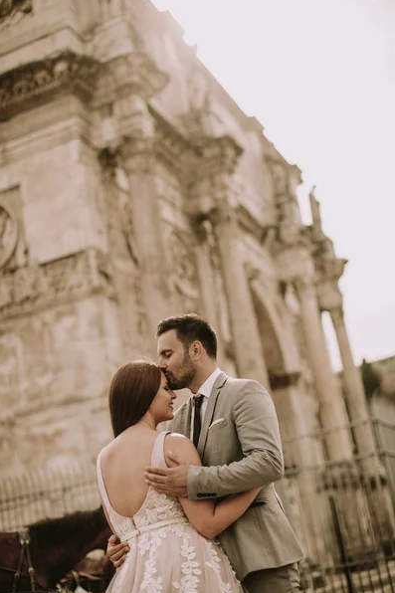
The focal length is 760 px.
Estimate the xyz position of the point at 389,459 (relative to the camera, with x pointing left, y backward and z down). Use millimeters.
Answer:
(-6727, -26770, 5699)

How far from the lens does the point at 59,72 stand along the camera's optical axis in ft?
39.6

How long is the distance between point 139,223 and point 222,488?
903 centimetres

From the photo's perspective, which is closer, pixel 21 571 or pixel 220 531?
pixel 220 531

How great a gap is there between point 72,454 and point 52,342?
5.66 ft

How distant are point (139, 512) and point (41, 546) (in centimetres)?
483

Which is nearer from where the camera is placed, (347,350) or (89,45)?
(89,45)

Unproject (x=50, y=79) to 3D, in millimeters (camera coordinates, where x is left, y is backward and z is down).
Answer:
(2359, -12241, -3483)

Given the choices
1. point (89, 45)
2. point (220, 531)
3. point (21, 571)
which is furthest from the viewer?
point (89, 45)

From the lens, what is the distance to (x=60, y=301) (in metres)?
11.6

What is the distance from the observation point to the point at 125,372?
3.44m

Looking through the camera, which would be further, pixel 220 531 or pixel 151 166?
pixel 151 166

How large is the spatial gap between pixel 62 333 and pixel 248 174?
1197 cm

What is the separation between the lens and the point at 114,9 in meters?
12.6

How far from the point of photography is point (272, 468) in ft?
10.5

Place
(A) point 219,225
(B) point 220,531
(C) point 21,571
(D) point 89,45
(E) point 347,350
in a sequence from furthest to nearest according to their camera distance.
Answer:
(E) point 347,350 → (A) point 219,225 → (D) point 89,45 → (C) point 21,571 → (B) point 220,531

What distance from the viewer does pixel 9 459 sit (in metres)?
11.4

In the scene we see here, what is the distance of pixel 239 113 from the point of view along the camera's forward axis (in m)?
22.8

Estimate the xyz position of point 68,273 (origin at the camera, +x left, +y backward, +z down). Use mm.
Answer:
(1968, -11624, -356)

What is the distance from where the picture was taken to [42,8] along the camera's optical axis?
12.8m

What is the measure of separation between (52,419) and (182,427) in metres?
7.80

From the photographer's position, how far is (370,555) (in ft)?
56.3

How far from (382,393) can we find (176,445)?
33964 millimetres
